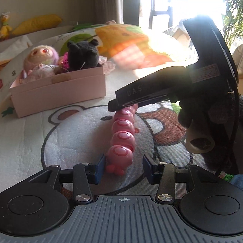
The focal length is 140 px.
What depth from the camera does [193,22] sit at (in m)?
0.091

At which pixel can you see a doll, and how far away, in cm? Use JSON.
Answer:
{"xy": [39, 62], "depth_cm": 25.5}

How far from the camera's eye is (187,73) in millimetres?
113

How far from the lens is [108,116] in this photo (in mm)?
246

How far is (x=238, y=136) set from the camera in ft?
0.330

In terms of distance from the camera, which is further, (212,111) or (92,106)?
(92,106)

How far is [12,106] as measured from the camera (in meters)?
0.268

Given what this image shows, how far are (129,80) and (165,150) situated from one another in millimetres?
254

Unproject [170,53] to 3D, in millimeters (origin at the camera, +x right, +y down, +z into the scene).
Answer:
(185, -256, 464)

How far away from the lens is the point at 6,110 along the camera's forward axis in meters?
0.256

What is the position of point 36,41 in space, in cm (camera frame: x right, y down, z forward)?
(-65.5, -62.3, 80.5)

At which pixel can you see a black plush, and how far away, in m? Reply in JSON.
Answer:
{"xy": [83, 54], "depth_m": 0.242}

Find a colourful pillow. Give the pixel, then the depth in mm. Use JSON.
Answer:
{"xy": [123, 39], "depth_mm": 478}

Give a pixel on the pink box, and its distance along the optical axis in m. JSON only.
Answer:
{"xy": [58, 93], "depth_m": 0.248}

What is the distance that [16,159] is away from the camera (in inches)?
6.26

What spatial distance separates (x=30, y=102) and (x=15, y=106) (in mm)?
36

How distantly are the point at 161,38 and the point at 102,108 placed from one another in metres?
0.453

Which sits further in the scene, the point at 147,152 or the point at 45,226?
the point at 147,152

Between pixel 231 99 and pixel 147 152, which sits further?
pixel 147 152

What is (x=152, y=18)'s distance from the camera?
2.602 metres

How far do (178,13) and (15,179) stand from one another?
9.709ft

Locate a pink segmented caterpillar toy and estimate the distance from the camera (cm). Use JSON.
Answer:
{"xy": [123, 136], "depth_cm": 14.0}
